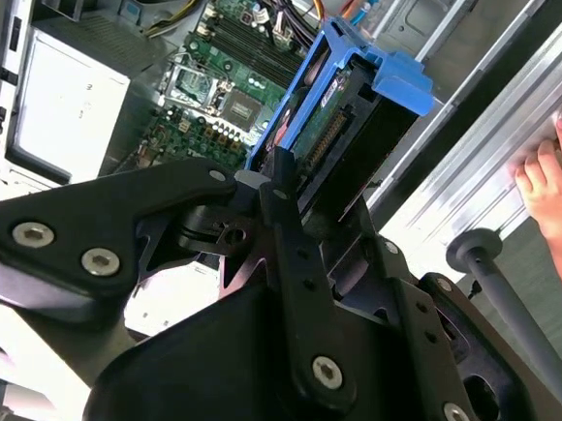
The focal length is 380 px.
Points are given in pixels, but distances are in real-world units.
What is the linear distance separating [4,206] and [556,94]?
567mm

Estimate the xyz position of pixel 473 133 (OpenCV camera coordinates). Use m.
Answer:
(0.247, -0.100, 0.491)

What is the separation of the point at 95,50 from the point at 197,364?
0.336 meters

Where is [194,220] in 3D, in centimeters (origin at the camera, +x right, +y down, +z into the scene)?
(-2.4, 0.3, 10.5)

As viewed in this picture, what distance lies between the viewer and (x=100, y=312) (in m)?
0.066

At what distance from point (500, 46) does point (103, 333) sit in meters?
0.323

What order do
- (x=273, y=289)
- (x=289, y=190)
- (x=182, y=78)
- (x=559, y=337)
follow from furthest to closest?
(x=559, y=337) → (x=182, y=78) → (x=289, y=190) → (x=273, y=289)

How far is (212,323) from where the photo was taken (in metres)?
0.071

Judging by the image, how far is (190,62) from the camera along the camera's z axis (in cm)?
43.7

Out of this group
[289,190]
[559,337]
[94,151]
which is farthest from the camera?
[559,337]

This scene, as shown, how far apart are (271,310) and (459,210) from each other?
1.766 feet

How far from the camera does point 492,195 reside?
1.757 ft

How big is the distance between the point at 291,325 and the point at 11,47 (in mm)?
344

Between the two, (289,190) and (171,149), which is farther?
(171,149)

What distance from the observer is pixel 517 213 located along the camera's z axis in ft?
1.803

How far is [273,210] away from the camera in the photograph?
0.104 m

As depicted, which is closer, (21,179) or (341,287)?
(341,287)

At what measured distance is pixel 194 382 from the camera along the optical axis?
2.36 inches

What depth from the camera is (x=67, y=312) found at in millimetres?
65

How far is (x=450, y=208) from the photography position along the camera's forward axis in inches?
21.63

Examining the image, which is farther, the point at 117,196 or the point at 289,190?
the point at 289,190

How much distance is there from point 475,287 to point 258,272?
54.7 cm

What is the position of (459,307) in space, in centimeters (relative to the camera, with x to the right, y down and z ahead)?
(5.1, 2.8, 10.9)
